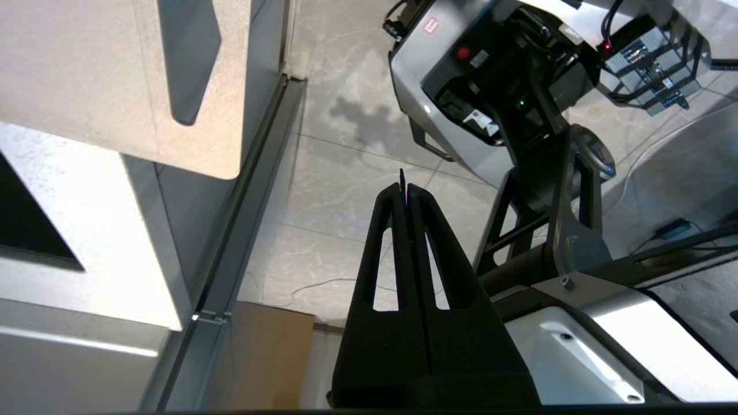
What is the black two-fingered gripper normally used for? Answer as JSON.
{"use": "grasping and holding objects"}
For this image, determine the depth of pixel (168,328).
24.9 in or so.
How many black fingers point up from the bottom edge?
Two fingers
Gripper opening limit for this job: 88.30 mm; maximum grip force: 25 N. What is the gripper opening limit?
The gripper opening limit is 88.30 mm.
ok so pixel (320,64) and pixel (301,381), which one is further away from the camera in this shot
Pixel (301,381) is further away.
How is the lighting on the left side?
Bright light falls on the pale surfaces at the left, leaving some areas nearly washed out.
Quick one: depth of the spot at pixel (271,357)?
94.3 in from the camera.
Would you say pixel (354,109) sits under 20 in away from the camera? Yes or no?
no
